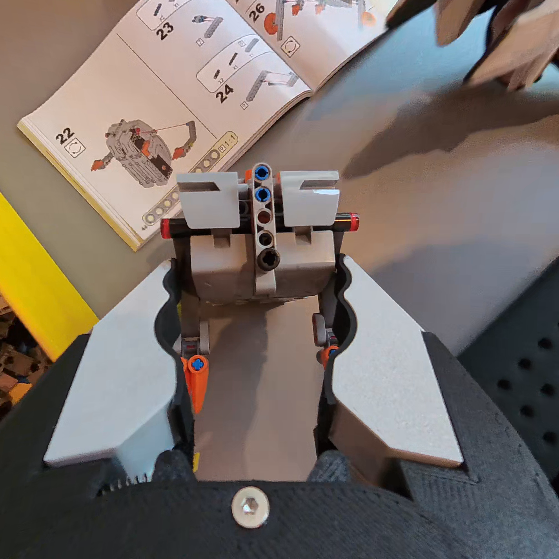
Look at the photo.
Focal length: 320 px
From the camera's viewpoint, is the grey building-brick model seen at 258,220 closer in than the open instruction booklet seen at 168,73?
Yes.
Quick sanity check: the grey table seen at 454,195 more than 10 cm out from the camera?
Yes.
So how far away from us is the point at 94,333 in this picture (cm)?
Maybe 9 cm.
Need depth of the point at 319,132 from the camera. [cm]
Depth: 25 cm.
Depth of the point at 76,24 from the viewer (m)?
Roughly 0.24 m.
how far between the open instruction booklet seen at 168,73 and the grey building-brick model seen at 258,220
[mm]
Close to 180 mm.
